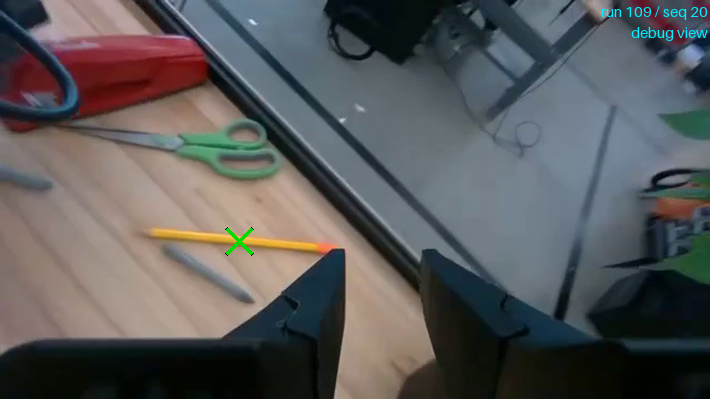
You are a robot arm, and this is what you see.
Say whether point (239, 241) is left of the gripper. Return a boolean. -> True
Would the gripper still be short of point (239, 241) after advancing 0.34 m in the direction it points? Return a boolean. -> False
